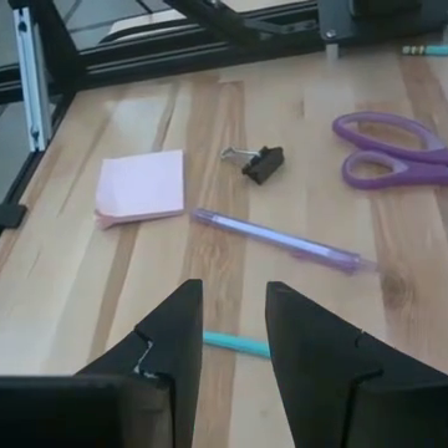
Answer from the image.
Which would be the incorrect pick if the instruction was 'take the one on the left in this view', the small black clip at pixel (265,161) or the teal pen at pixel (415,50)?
The teal pen.
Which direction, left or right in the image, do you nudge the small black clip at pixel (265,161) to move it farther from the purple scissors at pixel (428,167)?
Left.
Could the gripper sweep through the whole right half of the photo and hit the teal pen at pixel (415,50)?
Yes.
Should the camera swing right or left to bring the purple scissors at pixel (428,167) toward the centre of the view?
Right.
